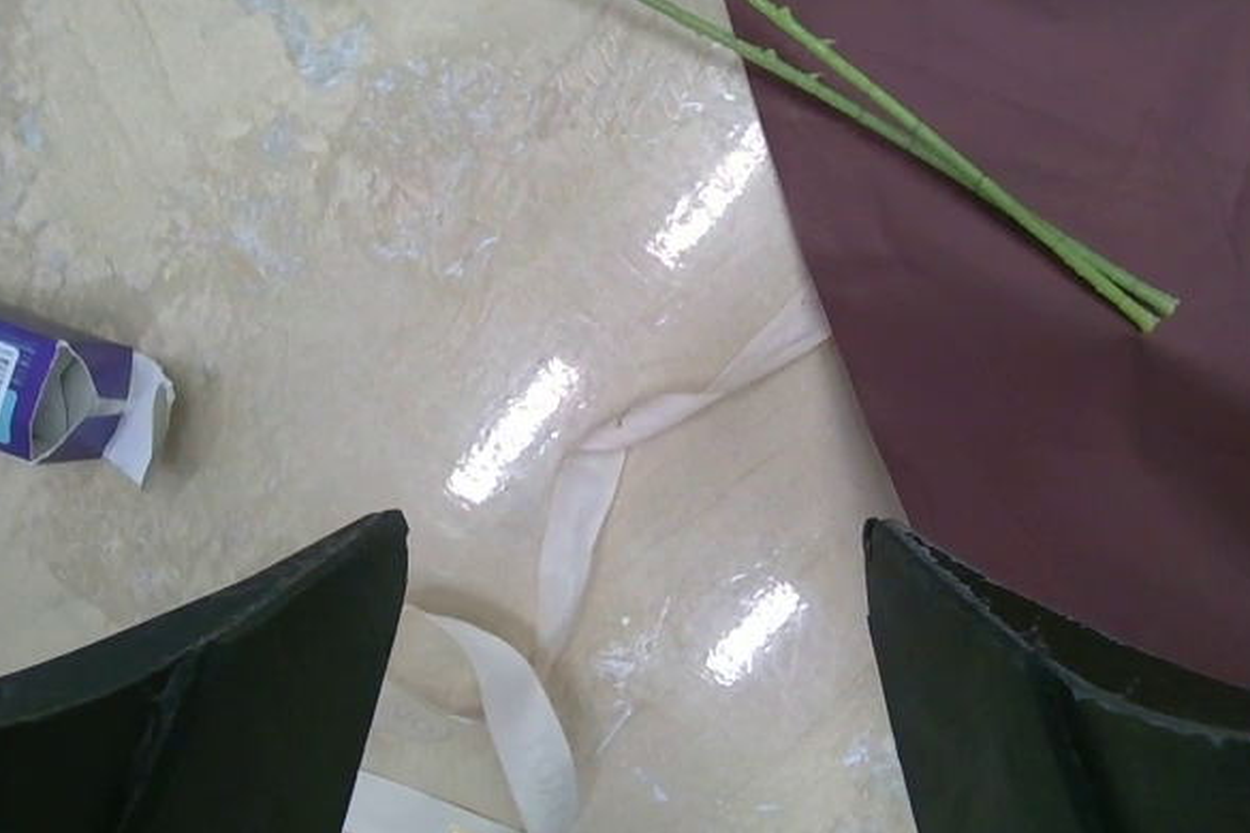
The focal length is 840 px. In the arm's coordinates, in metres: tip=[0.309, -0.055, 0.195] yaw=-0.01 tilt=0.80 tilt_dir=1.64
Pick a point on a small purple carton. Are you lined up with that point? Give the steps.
Small purple carton: at (69, 396)
Where the gripper would land if lowered straight down: (688, 438)
Gap right in the image ≈ -0.224 m
Gap up in the image ≈ 0.016 m
Image right, in the arm's axes = (cos(yaw), sin(yaw)) = (cos(-0.01), sin(-0.01)) = (1.000, -0.010)
Image up, in the arm's axes = (-sin(yaw), cos(yaw)) = (0.010, 1.000)
Move = gap right × image right + gap up × image up = -0.224 × (1.000, -0.010) + 0.016 × (0.010, 1.000) = (-0.224, 0.018) m
Goal = tip + move = (0.309, -0.055) + (-0.224, 0.018) = (0.085, -0.037) m
Length of the move = √((-0.224)² + 0.018²) = 0.225 m
Lined up (within 0.02 m)? 0.225 ≥ 0.02, so no
